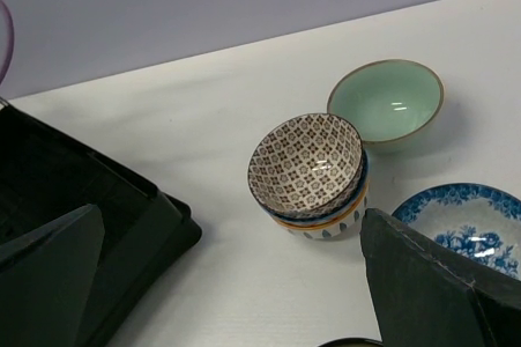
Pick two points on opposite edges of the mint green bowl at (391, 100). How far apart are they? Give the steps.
Actual size ≈ 10.1 cm
Opposite edges: (357, 69), (422, 130)
Size in pixels = √((422 − 357)² + (130 − 69)²) = 89 px
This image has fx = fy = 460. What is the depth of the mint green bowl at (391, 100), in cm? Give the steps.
Distance = focal length × actual size / size in pixels = 460 × 10.1 / 89 = 52.2 cm
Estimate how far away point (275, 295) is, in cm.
46.2
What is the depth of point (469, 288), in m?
0.081
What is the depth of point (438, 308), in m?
0.088
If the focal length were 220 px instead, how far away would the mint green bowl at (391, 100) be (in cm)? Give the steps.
Distance = focal length × actual size / size in pixels = 220 × 10.1 / 89 = 25.0 cm
